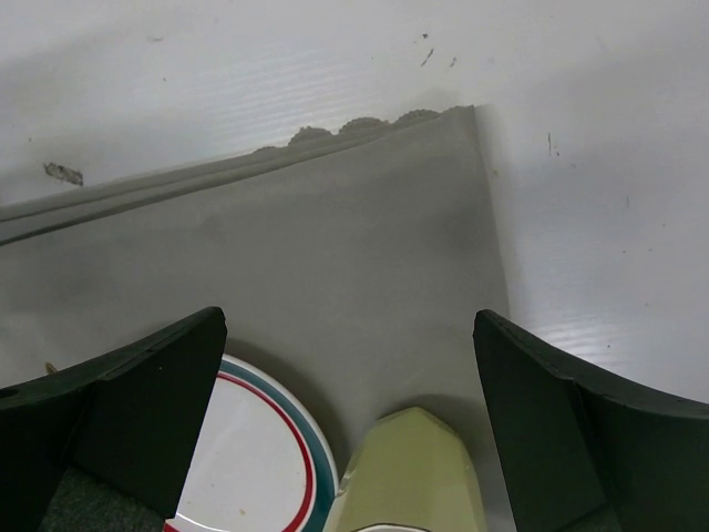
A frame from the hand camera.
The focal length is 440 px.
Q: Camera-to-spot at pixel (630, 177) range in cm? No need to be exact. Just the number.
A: 24
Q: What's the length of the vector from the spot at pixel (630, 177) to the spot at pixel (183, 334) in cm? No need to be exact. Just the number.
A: 24
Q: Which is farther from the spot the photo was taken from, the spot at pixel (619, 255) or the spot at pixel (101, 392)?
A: spot at pixel (619, 255)
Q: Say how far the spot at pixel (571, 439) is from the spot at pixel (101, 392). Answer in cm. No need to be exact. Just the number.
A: 9
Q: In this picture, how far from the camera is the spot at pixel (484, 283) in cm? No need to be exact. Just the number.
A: 25
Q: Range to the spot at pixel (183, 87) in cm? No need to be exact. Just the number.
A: 27
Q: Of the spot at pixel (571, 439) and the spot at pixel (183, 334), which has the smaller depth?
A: spot at pixel (571, 439)
